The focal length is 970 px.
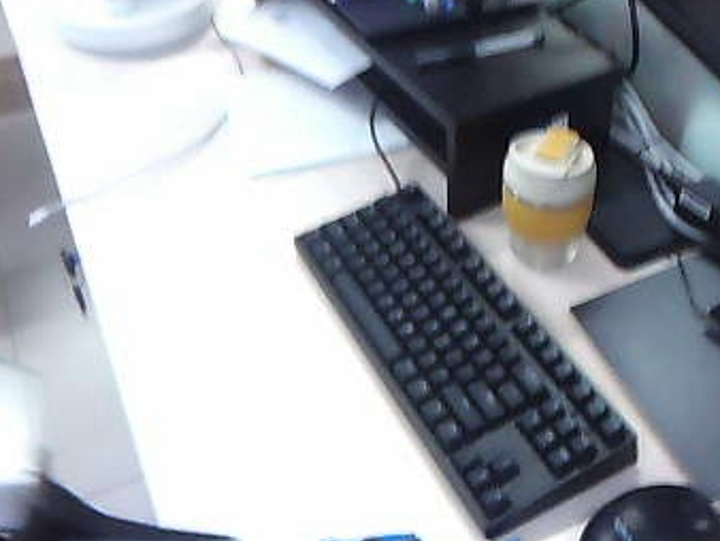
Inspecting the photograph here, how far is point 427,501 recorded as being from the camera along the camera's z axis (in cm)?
74.6

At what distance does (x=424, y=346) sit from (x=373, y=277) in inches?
3.74

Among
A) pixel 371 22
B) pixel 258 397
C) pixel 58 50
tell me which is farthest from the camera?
pixel 58 50

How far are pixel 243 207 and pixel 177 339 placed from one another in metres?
0.184

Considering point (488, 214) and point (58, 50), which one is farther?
point (58, 50)

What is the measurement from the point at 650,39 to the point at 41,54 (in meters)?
0.757

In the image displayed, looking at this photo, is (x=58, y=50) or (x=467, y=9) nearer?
(x=467, y=9)

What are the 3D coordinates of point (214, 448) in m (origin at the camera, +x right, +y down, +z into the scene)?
(-0.112, 0.137, 0.796)

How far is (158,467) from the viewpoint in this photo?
78.8 cm

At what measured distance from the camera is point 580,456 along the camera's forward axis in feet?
2.360

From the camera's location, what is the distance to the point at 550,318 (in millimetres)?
874

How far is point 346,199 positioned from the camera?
1013mm

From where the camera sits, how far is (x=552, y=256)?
2.953 feet

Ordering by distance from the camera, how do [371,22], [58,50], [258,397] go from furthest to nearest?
[58,50], [371,22], [258,397]

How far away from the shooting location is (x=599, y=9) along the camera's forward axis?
1043 mm

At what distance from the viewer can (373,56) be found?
0.997 metres

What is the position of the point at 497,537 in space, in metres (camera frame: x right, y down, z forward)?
(0.100, 0.192, 0.716)

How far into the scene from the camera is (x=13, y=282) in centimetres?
208.8

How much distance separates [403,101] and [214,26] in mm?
387

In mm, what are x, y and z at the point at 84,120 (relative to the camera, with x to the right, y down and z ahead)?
(-313, -173, 1145)

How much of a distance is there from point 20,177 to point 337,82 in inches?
57.92

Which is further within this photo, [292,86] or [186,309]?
[292,86]

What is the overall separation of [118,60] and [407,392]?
670 mm
